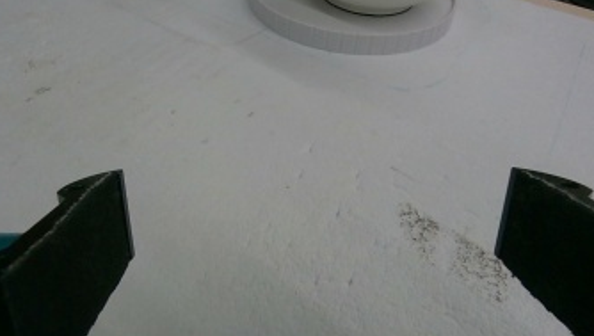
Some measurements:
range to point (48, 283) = 59 mm
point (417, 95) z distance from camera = 246 mm
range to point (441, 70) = 267 mm
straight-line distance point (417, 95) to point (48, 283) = 228 mm
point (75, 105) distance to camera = 215 mm
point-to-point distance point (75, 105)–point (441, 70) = 233 mm
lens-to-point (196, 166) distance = 191 mm
